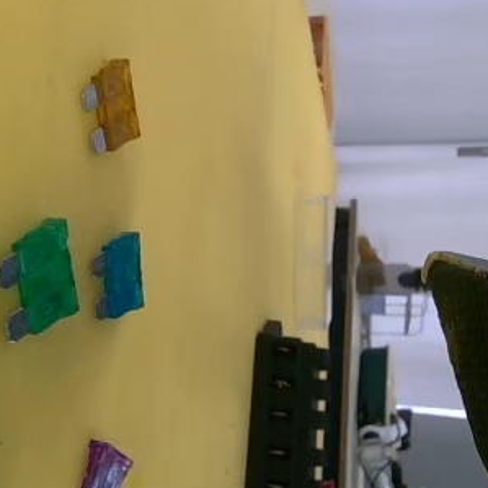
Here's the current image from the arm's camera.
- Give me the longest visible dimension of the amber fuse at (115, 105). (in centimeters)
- around 2.0cm
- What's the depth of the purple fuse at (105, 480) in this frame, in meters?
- around 0.144m
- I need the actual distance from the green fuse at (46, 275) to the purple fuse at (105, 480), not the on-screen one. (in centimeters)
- around 5.5cm
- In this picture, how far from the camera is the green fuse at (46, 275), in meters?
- around 0.120m
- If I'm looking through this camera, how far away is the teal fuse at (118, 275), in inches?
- around 6.0in
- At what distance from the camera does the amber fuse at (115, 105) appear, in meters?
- around 0.151m
